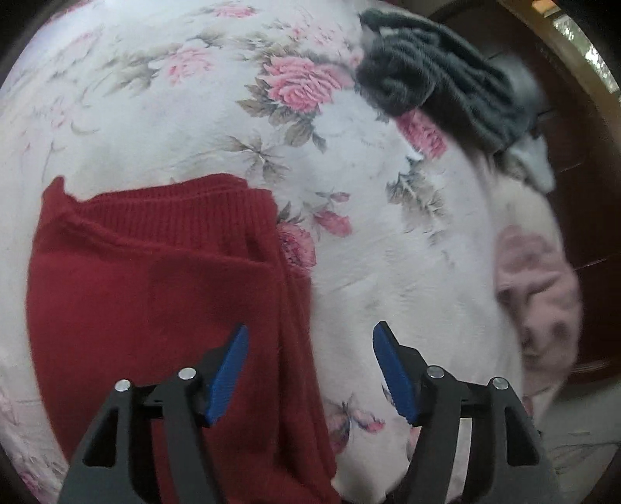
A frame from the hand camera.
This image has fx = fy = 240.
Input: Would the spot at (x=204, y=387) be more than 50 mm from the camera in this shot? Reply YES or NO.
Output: YES
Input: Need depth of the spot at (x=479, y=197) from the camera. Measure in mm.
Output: 359 mm
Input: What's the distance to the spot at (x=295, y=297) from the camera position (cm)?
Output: 19.1 cm
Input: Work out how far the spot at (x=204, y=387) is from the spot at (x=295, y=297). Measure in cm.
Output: 12.4 cm
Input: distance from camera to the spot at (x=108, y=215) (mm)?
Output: 145 mm
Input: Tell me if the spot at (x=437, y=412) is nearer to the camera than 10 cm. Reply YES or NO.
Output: YES
